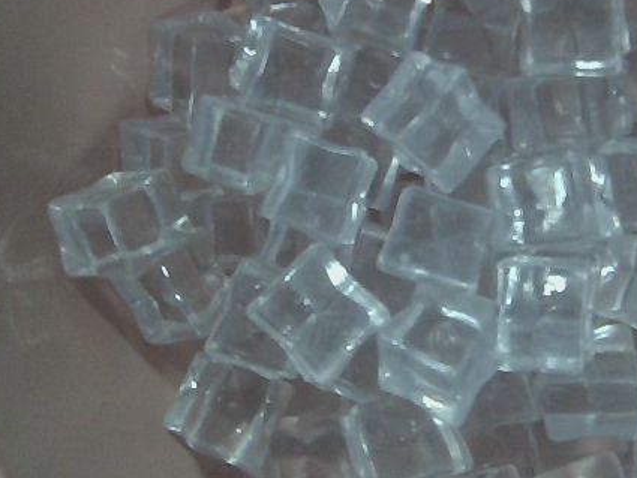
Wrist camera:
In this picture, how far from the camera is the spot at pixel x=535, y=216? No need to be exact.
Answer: 16 cm
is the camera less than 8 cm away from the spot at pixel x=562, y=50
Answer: no
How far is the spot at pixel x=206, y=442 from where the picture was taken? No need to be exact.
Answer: 18 cm
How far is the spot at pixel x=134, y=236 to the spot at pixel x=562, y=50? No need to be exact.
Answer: 11 cm
